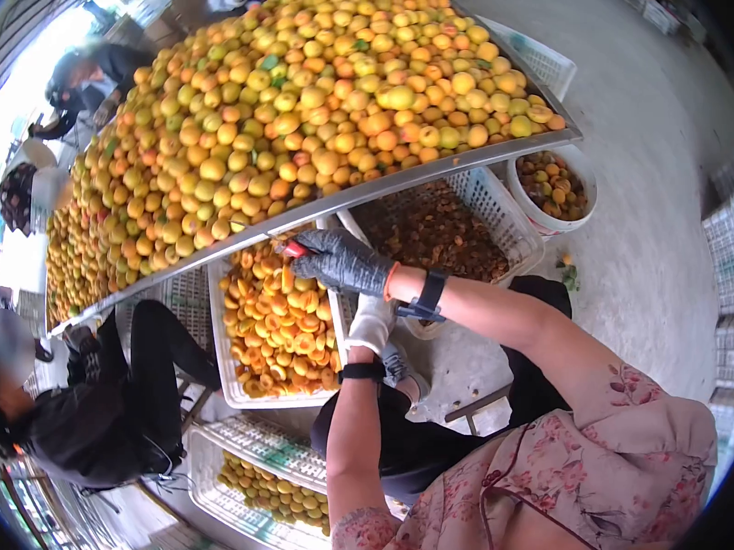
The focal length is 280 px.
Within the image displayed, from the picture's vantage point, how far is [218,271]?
0.692m

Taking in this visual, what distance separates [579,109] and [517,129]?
2.609ft

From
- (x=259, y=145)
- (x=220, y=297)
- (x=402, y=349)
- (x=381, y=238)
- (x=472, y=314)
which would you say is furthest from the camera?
(x=381, y=238)

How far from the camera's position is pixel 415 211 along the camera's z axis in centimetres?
84.0

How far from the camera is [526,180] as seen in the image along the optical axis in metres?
0.624

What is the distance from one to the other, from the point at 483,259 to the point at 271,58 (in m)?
0.719

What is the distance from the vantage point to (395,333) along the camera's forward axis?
0.822 meters

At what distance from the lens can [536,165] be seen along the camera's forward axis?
620 millimetres

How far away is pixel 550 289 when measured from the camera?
383 mm

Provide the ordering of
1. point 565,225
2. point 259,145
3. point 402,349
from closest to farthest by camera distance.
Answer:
point 259,145, point 565,225, point 402,349

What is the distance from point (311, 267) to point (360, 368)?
5.96 inches

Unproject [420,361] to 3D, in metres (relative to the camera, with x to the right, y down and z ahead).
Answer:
(0.155, 0.247, 0.771)

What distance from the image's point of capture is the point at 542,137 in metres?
0.376

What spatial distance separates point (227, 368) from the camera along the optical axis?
0.639 meters

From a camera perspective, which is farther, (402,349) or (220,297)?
(402,349)

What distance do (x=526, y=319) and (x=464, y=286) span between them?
0.273 feet

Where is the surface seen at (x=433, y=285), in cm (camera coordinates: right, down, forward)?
(7.2, 1.2, 30.3)

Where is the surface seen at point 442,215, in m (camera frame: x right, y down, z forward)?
(0.225, -0.174, 0.805)

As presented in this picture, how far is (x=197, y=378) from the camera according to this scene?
0.738 meters

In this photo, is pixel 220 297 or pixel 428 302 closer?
pixel 428 302

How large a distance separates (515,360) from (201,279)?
37.51 inches

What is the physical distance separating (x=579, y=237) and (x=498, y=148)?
0.574 m
